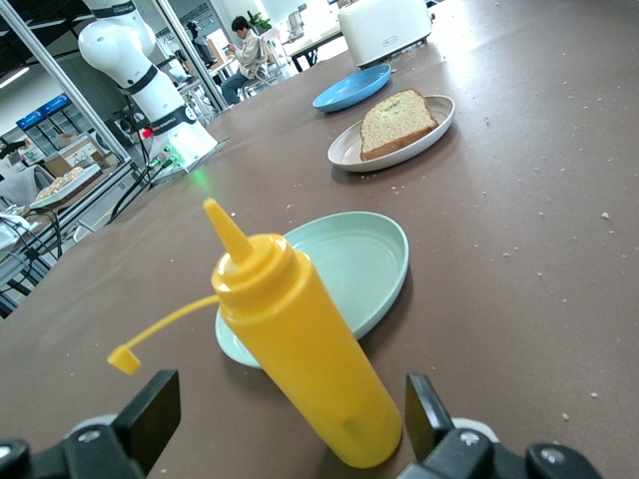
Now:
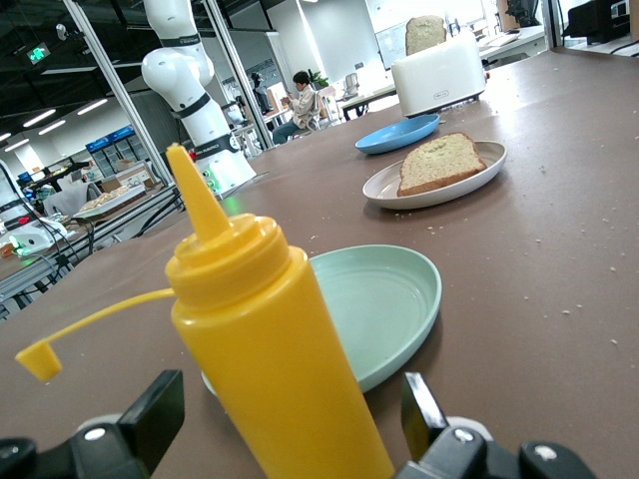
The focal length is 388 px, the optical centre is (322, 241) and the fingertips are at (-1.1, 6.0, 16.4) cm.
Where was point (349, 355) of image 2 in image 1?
[342, 312]
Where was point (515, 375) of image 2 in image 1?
[470, 310]
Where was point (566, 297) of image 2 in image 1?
[506, 242]
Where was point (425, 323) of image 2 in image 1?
[399, 278]
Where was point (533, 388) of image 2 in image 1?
[483, 318]
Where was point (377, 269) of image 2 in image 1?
[353, 234]
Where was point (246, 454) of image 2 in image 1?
[272, 403]
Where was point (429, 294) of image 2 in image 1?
[399, 252]
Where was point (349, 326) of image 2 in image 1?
[336, 286]
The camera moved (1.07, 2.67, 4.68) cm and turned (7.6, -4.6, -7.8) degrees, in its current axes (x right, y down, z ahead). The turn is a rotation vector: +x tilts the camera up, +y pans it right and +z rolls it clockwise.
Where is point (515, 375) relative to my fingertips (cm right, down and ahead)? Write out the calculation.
In image 1: (470, 310)
Lens distortion: small, but the parallax is too slight for a reliable depth
Depth by eye ≈ 21.8 cm
Right of the camera ≈ 11.0 cm
Down from the camera ≈ 7.6 cm
Offset = (right, down, depth) - fingertips = (11.0, 7.6, 21.8) - (-1.1, 6.0, 16.4) = (12.1, 1.6, 5.4) cm
Is that point where the fingertips would close? no
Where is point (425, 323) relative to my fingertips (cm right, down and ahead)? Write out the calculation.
In image 1: (399, 278)
Lens distortion: small
Without the rotation = (399, 278) rotated by (-7.6, 4.6, 7.8) degrees = (425, 345)
Shift in y = 345 - 323 = 22 px
Pixels from centre = 345 - 241 = 104 px
Depth = (focal length · move down - pixels from centre · move ahead) / shift = (388 · 2.67 - 104 · 4.68) / 22 = (1035.96 - 486.72) / 22 = 549.24 / 22 = 25.0 cm
Right of the camera = (x - centre x) · depth / focal length = (425 - 322) · 25.0 / 388 = 6.6 cm
Down from the camera = (y - centre y) · depth / focal length = (323 - 241) · 25.0 / 388 = 5.3 cm
Offset = (right, down, depth) - fingertips = (6.6, 5.3, 25.0) - (-1.1, 6.0, 16.4) = (7.7, -0.7, 8.6) cm
Is that point where the fingertips would close? no
